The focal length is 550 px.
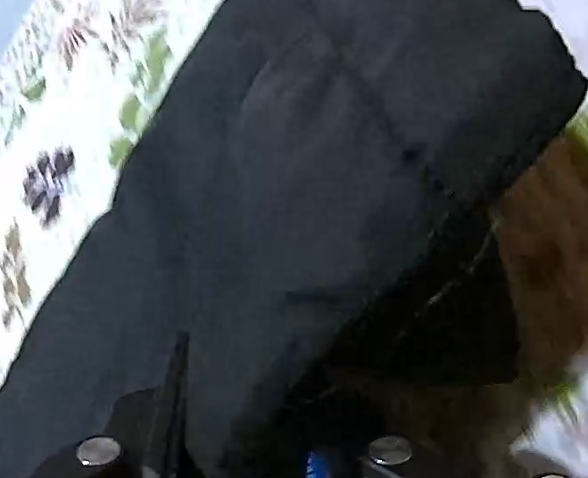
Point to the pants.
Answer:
(332, 152)

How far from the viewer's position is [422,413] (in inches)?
5.74

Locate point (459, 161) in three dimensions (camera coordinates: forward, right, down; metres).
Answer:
(0.074, 0.023, -0.011)

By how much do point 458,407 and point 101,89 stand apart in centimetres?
30.0

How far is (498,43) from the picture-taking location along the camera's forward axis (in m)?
0.076

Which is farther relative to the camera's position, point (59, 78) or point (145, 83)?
point (59, 78)

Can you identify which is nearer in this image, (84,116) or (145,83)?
(145,83)

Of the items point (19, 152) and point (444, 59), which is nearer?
point (444, 59)

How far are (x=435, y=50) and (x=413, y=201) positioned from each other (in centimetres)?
2.6

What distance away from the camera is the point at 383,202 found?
0.254 feet

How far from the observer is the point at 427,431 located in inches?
5.68

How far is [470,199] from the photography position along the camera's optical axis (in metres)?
0.075

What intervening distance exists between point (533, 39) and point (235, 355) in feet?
0.225

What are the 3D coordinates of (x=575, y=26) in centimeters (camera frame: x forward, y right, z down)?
(14.0, 8.7, -6.2)

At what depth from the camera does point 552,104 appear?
7.3 centimetres

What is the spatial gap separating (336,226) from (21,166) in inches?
16.29

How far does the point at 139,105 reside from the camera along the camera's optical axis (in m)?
0.292

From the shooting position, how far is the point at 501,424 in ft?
0.435
